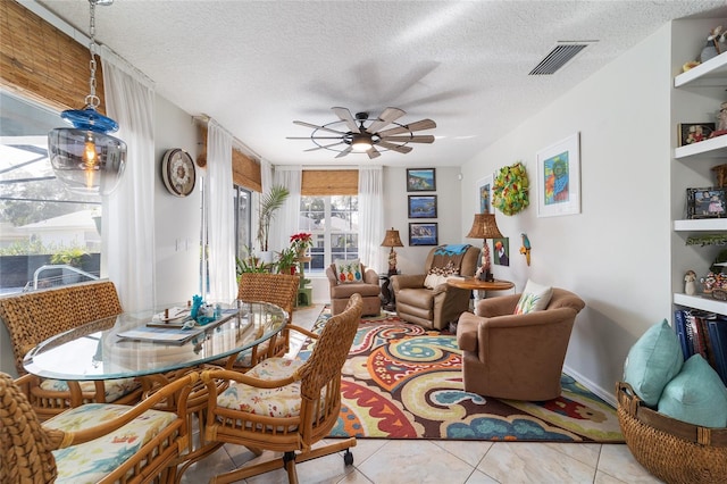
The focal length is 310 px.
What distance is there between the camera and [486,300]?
9.52 ft

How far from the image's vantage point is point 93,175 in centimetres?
123

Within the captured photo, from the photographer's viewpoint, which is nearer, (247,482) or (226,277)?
(247,482)

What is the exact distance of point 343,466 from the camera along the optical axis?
1.67 m

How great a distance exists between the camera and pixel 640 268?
2072 mm

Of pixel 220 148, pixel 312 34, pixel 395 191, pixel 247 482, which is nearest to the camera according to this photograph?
pixel 247 482

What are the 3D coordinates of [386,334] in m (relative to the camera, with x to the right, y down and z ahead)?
(0.29, 1.15, 3.81)

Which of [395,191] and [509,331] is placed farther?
[395,191]

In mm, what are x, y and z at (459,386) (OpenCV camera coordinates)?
(775, 1170, 2486)

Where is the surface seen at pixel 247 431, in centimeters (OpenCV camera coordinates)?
(-50, 82, 133)

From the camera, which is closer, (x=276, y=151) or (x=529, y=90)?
(x=529, y=90)

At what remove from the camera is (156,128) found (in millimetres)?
2691

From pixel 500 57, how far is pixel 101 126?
7.80ft

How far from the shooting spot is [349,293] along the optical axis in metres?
4.52

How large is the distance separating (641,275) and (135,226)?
11.9 feet

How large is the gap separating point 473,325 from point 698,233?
1.48 m

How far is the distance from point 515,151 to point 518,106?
30.4 inches

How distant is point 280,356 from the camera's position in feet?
7.39

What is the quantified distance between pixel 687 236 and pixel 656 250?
0.54 ft

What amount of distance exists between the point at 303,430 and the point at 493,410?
149cm

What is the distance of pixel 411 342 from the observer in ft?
11.6

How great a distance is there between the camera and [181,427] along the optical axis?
126 cm

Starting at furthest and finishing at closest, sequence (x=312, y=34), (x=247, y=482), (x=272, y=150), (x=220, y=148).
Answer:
(x=272, y=150)
(x=220, y=148)
(x=312, y=34)
(x=247, y=482)
